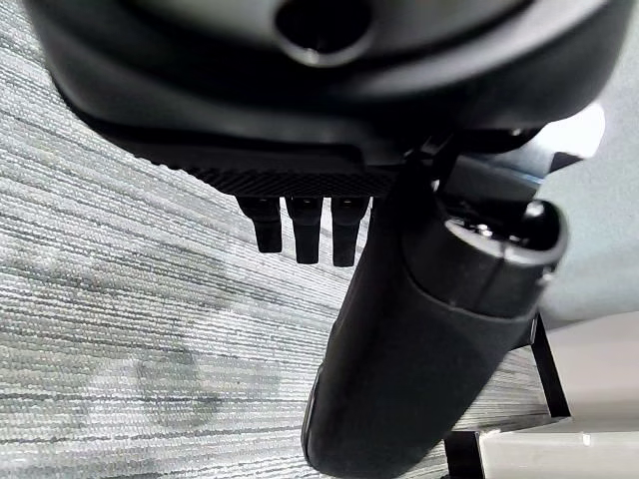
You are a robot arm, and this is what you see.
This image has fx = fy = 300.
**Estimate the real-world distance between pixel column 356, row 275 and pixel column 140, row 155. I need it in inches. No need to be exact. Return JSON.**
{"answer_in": 2}

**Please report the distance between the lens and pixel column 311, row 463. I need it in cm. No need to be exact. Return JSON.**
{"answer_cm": 9}

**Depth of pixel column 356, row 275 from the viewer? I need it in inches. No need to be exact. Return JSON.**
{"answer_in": 3}

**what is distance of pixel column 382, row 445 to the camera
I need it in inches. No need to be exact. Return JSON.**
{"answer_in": 3}

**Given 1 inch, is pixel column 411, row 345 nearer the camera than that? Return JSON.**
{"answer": false}

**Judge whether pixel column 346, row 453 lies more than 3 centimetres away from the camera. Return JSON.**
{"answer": true}

